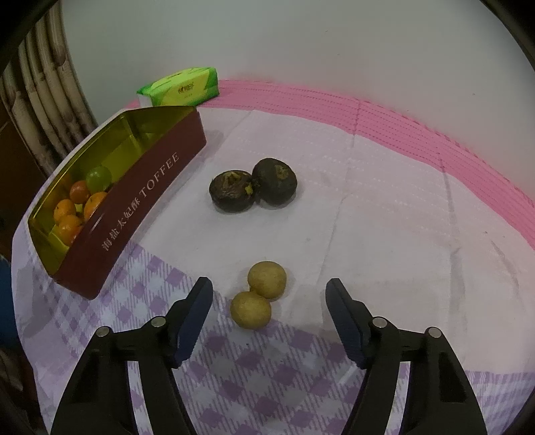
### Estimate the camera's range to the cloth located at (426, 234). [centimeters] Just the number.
15.6

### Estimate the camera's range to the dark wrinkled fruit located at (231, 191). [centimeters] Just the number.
16.2

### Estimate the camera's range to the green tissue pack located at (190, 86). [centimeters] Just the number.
27.7

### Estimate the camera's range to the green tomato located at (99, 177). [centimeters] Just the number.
18.2

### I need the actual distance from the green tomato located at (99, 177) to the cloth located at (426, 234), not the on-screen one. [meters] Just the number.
0.363

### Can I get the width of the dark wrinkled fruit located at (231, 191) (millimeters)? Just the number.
36

